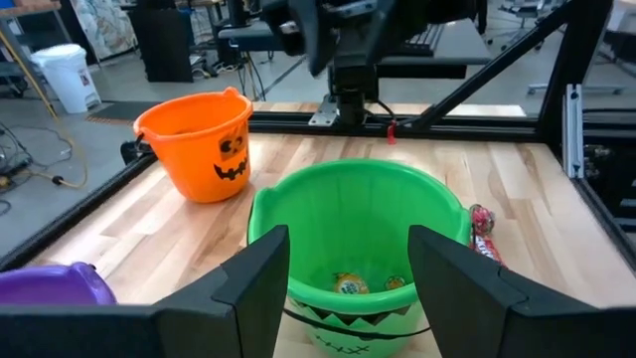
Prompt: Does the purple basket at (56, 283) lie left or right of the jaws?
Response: left

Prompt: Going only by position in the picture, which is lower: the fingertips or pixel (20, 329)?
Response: Pixel (20, 329).

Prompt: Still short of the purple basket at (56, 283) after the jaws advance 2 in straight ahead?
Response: Yep.

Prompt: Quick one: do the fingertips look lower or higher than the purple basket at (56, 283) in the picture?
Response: Higher.

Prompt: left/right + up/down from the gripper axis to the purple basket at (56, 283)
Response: Left 7.9 in; down 3.6 in.

